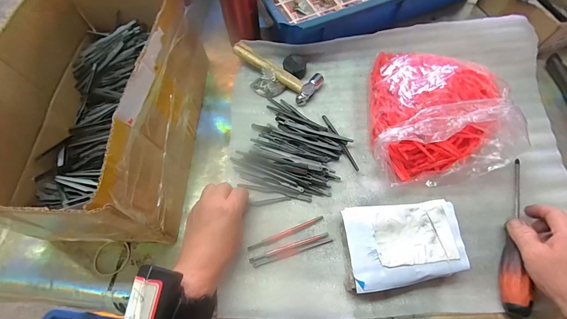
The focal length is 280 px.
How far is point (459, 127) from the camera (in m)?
0.333
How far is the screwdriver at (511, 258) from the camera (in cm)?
35.8
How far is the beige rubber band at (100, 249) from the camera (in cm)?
35.8
